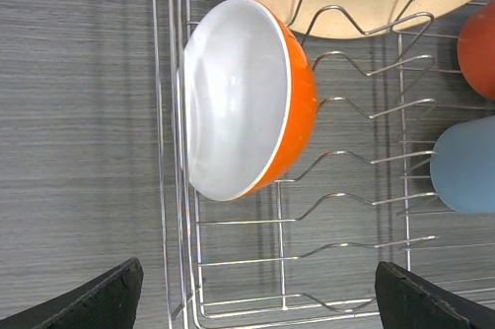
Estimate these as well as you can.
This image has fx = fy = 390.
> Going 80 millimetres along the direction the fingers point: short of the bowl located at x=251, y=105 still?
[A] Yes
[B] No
[A]
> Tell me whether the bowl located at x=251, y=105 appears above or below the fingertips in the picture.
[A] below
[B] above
[B]
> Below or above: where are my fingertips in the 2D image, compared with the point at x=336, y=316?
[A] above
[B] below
[A]
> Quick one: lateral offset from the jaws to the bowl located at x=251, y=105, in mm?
7 millimetres left
